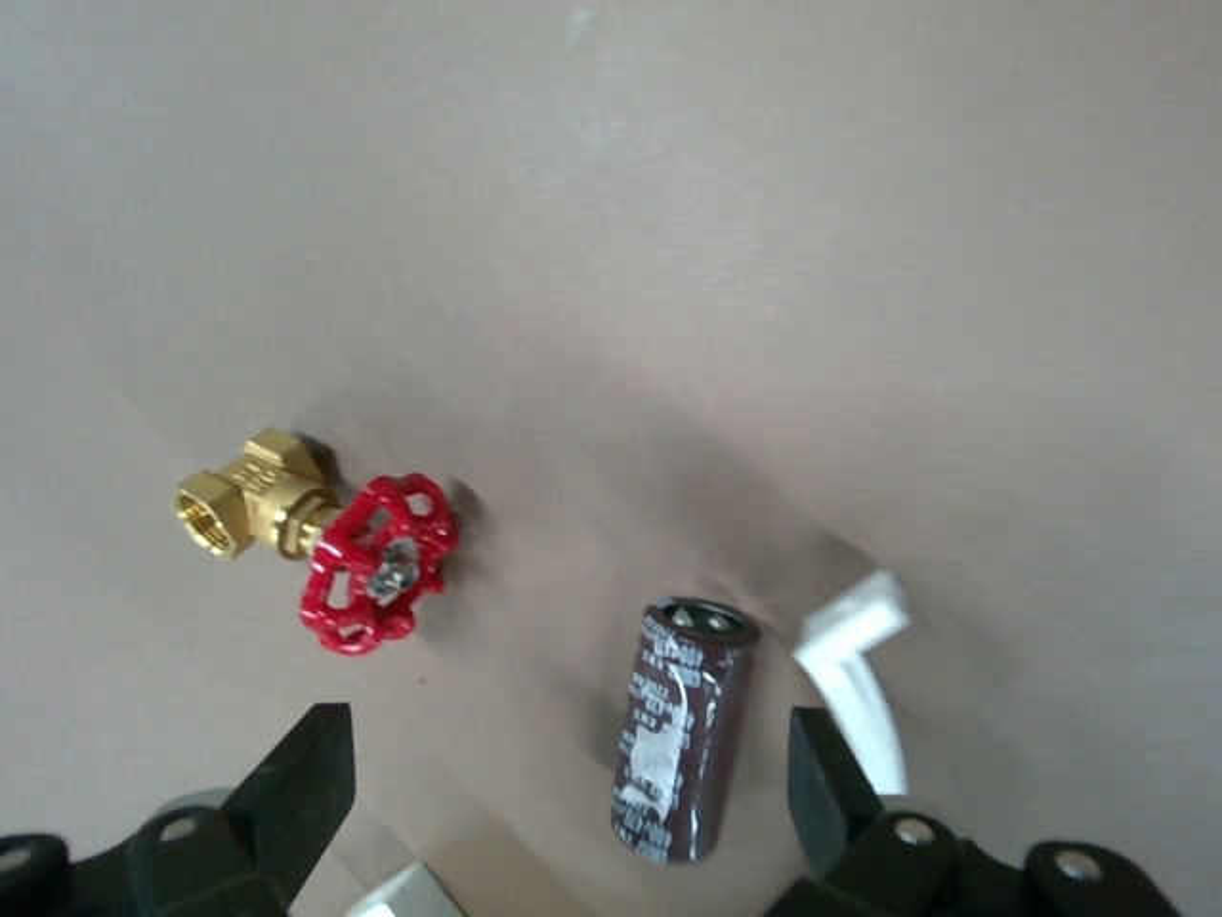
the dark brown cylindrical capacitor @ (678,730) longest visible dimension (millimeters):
67
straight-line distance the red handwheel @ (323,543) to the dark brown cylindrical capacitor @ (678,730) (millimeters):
98
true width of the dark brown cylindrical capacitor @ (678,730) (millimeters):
28
